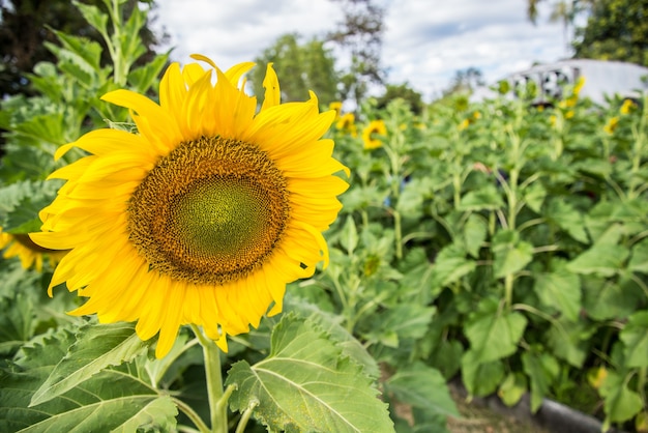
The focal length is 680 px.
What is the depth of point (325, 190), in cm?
47.4
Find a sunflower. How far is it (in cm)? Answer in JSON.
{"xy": [196, 207], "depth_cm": 45.3}
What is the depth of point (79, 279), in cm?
42.9
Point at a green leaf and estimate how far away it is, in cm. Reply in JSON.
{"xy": [90, 357], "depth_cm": 43.2}
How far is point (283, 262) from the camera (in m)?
0.486
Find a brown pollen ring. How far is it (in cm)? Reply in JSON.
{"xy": [210, 211], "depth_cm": 45.7}
